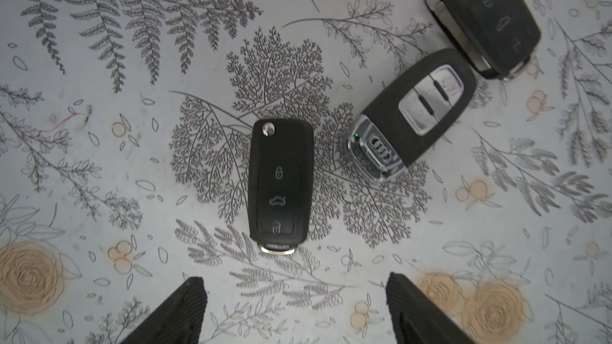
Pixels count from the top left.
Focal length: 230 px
Which is nearer to bumping into the top border of the picture: the glossy black car key near (476,4) or the black flip-type car key near (280,174)?
The glossy black car key.
Would moving the black flip-type car key near (280,174) a bit to the right, as the camera sees it, bring it sideways closer to the glossy black car key near (476,4)?
Yes.
Which would survive longer if the image were gradually cropped from the right: the glossy black car key near (476,4) or the black flip-type car key near (280,174)?
The black flip-type car key.
